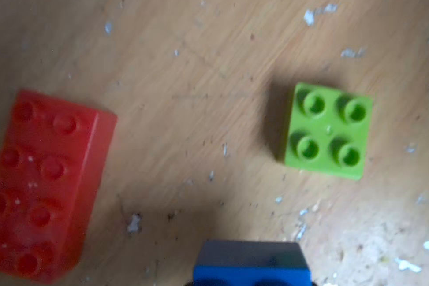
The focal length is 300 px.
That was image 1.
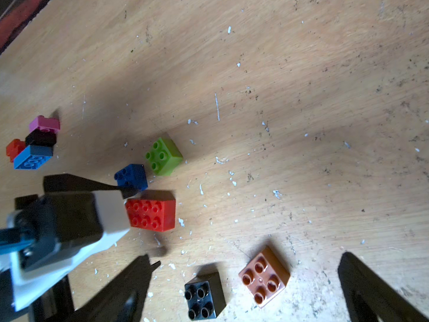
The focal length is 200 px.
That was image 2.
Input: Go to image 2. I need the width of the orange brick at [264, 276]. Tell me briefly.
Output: The estimated width of the orange brick at [264, 276] is 0.035 meters.
